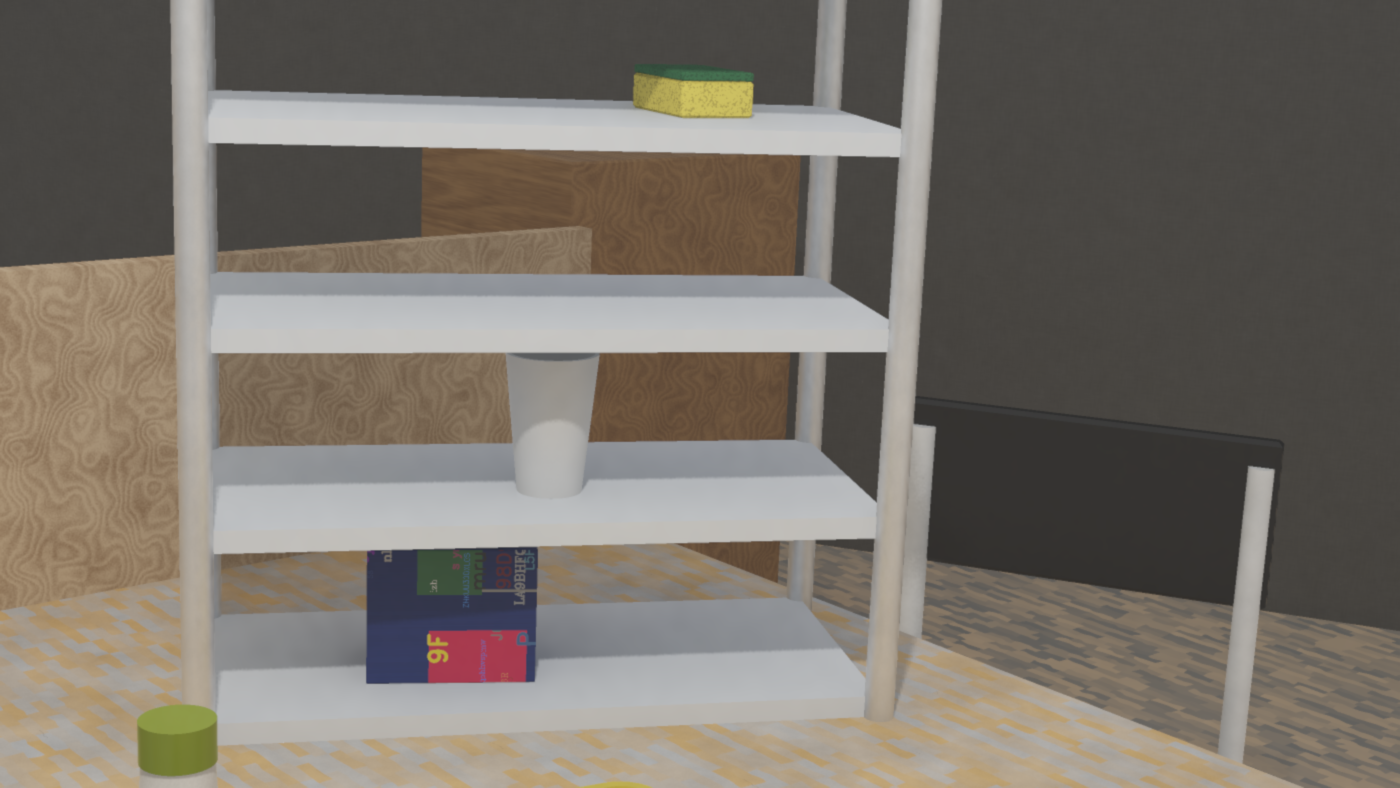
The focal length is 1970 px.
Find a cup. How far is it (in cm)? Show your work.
Pixel: (551, 419)
Edge pixels: (553, 352), (553, 498)
Apparent span = 498 − 352 = 146 px
True span ≈ 10.6 cm
Depth = focal length × true span ÷ apparent span = 1970 × 10.6 ÷ 146 = 143.0 cm
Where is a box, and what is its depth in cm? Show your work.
Pixel: (451, 615)
Edge pixels: (366, 616), (536, 614)
Apparent span = √((536 − 366)² + (616 − 614)²) = 170 px
True span ≈ 11.8 cm
Depth = focal length × true span ÷ apparent span = 1970 × 11.8 ÷ 170 = 136.7 cm
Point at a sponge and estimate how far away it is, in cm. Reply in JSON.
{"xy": [693, 91], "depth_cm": 135.3}
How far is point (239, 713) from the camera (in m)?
1.320
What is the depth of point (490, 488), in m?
1.399
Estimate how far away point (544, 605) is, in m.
1.562
